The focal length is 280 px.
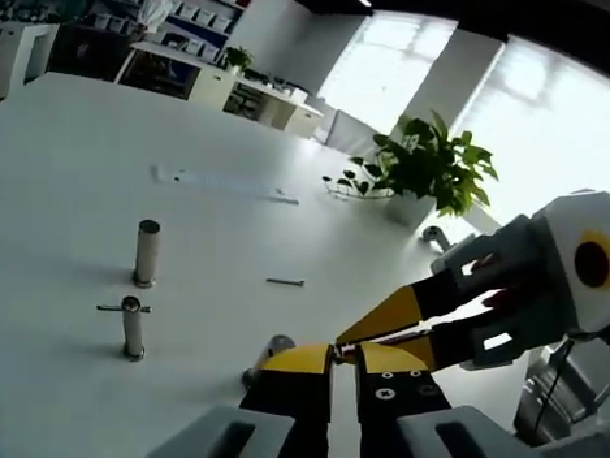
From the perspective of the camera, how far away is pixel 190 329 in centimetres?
22.3

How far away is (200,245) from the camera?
323 millimetres

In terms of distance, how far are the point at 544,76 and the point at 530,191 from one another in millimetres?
1276

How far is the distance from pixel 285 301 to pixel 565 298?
0.914 feet

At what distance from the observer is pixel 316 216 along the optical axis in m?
0.563

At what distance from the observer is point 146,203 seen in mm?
330

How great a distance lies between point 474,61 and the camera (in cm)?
211.4

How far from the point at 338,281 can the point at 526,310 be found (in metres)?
0.300

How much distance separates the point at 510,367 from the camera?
39.0 centimetres

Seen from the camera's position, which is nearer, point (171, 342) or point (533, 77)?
point (171, 342)

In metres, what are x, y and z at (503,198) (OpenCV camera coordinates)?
(1.819, -0.277, 2.050)

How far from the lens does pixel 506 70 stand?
194.2cm

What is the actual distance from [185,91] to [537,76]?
382.1 centimetres

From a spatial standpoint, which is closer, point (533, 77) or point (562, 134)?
point (562, 134)

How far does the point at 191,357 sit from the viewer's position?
201mm

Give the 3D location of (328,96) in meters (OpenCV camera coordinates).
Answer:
(0.332, -2.090, 4.013)

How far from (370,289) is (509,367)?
0.352 meters

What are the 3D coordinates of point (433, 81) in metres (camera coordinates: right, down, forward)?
(1.376, -1.634, 2.478)

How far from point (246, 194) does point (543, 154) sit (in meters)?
2.641

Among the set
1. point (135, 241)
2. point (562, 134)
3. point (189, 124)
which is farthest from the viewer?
point (562, 134)

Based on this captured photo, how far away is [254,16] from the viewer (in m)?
4.007

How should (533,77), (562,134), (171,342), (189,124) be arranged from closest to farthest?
1. (171,342)
2. (189,124)
3. (562,134)
4. (533,77)

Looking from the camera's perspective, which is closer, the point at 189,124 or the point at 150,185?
the point at 150,185
